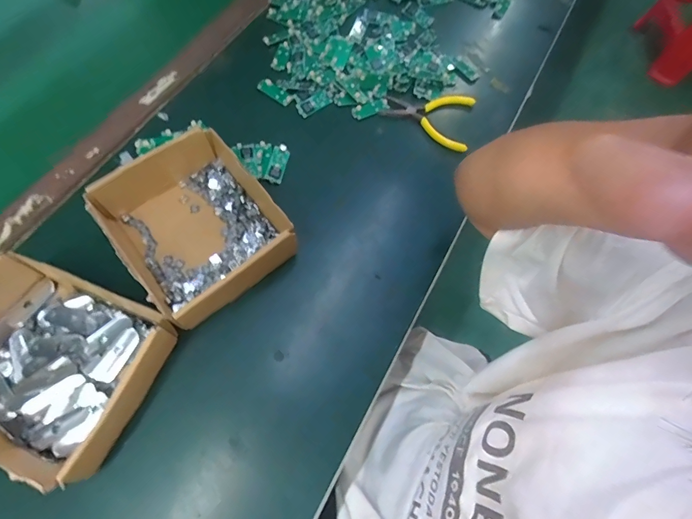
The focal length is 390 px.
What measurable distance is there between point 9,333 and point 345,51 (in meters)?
0.498

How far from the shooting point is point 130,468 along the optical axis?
33.6cm

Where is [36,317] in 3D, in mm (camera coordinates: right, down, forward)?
(-293, 55, 373)

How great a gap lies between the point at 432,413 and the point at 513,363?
15.5 cm

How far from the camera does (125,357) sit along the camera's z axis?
1.201ft

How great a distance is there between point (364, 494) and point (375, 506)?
1.5 centimetres

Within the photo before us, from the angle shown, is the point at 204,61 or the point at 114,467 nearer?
the point at 114,467

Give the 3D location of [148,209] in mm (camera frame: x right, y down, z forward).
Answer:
(-218, -55, 434)

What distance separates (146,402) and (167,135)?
0.305 m

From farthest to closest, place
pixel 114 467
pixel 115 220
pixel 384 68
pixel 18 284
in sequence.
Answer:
pixel 384 68 → pixel 115 220 → pixel 18 284 → pixel 114 467

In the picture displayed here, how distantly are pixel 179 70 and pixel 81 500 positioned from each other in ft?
1.609

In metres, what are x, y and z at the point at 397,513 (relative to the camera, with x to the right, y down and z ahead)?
(0.051, 0.254, 0.393)

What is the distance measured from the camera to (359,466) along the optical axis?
0.450 metres

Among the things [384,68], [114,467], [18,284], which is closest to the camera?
[114,467]

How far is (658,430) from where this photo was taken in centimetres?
20.1

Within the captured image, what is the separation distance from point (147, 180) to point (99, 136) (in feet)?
0.377

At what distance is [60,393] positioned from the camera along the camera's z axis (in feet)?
1.128

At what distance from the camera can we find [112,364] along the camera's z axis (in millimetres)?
363

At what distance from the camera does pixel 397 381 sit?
50.1cm

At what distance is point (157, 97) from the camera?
0.500 metres

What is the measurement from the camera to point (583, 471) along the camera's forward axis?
225mm

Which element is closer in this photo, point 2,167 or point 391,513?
point 391,513

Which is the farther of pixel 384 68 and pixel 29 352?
pixel 384 68
